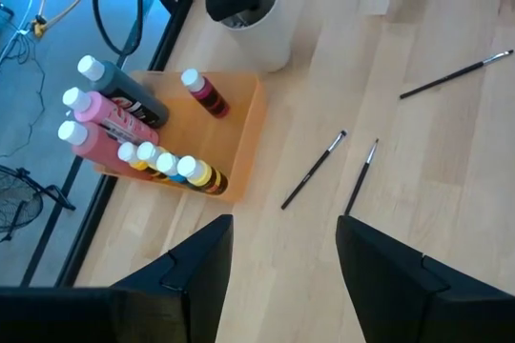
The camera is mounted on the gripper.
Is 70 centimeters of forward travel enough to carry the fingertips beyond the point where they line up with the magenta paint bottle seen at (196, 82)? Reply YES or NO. YES
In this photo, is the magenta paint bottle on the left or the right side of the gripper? Left
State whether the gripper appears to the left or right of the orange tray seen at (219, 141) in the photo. Right
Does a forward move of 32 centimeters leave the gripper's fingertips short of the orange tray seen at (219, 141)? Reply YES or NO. YES
